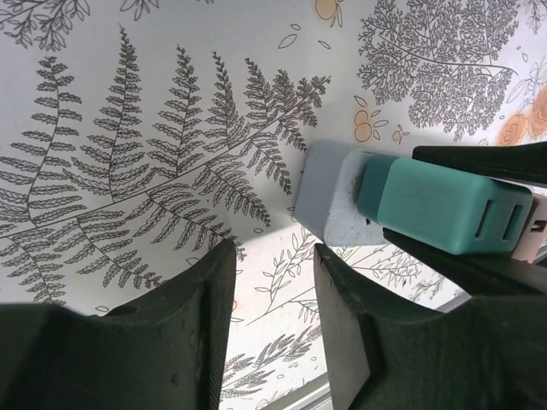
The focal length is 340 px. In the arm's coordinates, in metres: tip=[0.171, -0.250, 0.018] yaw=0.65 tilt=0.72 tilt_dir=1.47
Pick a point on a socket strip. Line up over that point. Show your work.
Socket strip: at (329, 196)
Spot straight below the gripper: (260, 237)
Error right in the picture ≈ 0.019 m
Error up in the picture ≈ 0.025 m
Picture right, in the arm's axes = (cos(yaw), sin(yaw)) = (cos(0.65), sin(0.65)) = (0.796, 0.605)
Picture up, in the arm's axes = (-sin(yaw), cos(yaw)) = (-0.605, 0.796)
Move = error right · picture right + error up · picture up = 0.019 · (0.796, 0.605) + 0.025 · (-0.605, 0.796) = (0.000, 0.031) m
New position = tip + move = (0.171, -0.250) + (0.000, 0.031) = (0.171, -0.219) m
Distance to move = √(0.000² + 0.031²) = 0.031 m
Lined up already (within 0.02 m)? 0.031 ≥ 0.02, so no
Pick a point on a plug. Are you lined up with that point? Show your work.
Plug: at (444, 205)
Spot straight below the gripper: (260, 237)
Error right in the picture ≈ 0.030 m
Error up in the picture ≈ 0.033 m
Picture right, in the arm's axes = (cos(yaw), sin(yaw)) = (cos(0.65), sin(0.65)) = (0.796, 0.605)
Picture up, in the arm's axes = (-sin(yaw), cos(yaw)) = (-0.605, 0.796)
Move = error right · picture right + error up · picture up = 0.030 · (0.796, 0.605) + 0.033 · (-0.605, 0.796) = (0.004, 0.044) m
New position = tip + move = (0.171, -0.250) + (0.004, 0.044) = (0.175, -0.206) m
Distance to move = √(0.004² + 0.044²) = 0.044 m
Lined up (within 0.02 m)? 0.044 ≥ 0.02, so no
